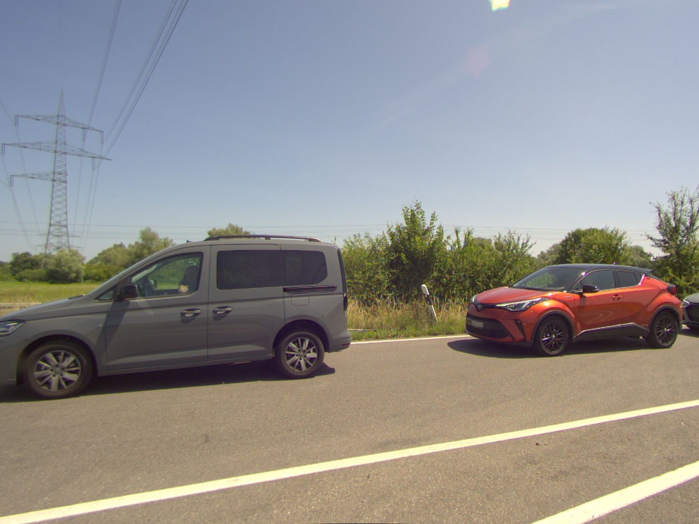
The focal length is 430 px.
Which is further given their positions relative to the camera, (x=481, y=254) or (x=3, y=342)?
(x=481, y=254)

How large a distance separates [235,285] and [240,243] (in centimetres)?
56

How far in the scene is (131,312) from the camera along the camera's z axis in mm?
5101

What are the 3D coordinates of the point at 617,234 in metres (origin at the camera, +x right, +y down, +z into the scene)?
(13.70, -1.33, 21.65)

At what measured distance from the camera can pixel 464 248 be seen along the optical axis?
2011 centimetres

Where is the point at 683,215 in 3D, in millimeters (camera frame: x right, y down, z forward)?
(12852, -1710, 16204)

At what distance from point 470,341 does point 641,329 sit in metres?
3.20

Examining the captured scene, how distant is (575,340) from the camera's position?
8237mm

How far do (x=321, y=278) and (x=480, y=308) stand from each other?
3.24 metres

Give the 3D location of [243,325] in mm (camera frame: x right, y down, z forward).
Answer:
(-1343, 774, 5470)

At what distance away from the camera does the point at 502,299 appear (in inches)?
291

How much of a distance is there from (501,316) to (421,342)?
1.56m

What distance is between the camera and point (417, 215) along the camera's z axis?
19.4 meters

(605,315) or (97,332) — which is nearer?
(97,332)

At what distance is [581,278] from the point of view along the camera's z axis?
8.07m

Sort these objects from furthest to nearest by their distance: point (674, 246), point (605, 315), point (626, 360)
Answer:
1. point (674, 246)
2. point (605, 315)
3. point (626, 360)

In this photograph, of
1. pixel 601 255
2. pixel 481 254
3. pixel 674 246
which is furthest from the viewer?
pixel 601 255

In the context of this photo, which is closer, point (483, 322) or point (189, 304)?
point (189, 304)

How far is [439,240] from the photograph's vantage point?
759 inches

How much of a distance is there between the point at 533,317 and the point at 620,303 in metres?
1.92

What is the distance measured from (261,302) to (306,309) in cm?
58

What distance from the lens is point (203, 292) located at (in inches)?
213

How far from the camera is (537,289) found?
7405 mm
